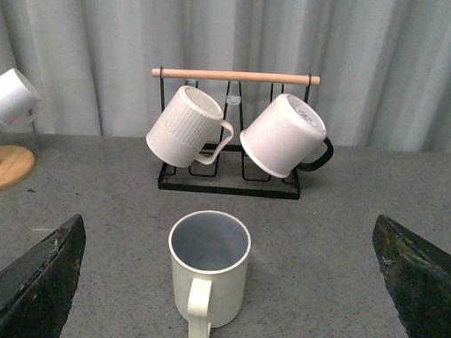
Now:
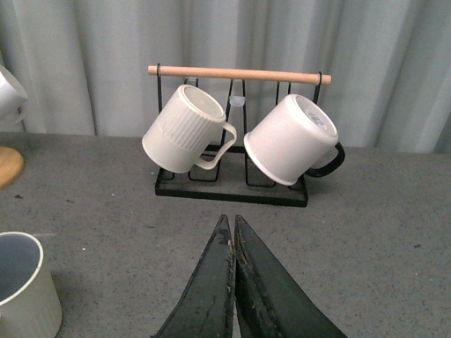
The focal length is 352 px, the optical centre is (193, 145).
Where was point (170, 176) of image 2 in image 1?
[172, 171]
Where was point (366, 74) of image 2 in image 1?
[356, 77]
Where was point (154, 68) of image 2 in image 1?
[157, 71]
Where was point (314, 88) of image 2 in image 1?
[305, 88]
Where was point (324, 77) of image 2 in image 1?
[313, 78]
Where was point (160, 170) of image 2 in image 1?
[163, 165]
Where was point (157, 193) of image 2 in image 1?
[159, 187]
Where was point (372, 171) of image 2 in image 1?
[362, 167]
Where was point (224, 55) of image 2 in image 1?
[222, 59]
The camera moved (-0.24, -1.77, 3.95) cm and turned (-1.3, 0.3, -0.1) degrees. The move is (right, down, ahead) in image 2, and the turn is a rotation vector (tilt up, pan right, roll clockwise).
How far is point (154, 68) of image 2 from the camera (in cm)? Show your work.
In image 1: (157, 71)
Lens distortion: small
Corrected for the turn = (157, 71) rotated by (1.3, -0.3, 0.1) degrees = (155, 63)
Parallax in y = 63 - 68 = -5 px, too small to triangulate
Estimated depth ≈ 48.4 cm
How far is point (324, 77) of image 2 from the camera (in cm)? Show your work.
In image 1: (313, 78)
Lens distortion: small
Corrected for the turn = (313, 78) rotated by (1.3, -0.3, 0.1) degrees = (312, 70)
Parallax in x = 312 - 324 = -12 px
Pixels from centre = 312 - 193 = 119 px
Depth = (focal length * move right - pixels from centre * move ahead) / parallax = (352 * (-0.24) - 119 * 3.95) / (-12) = (-84.48 - 470.05) / (-12) = -554.53 / (-12) = 46.2 cm
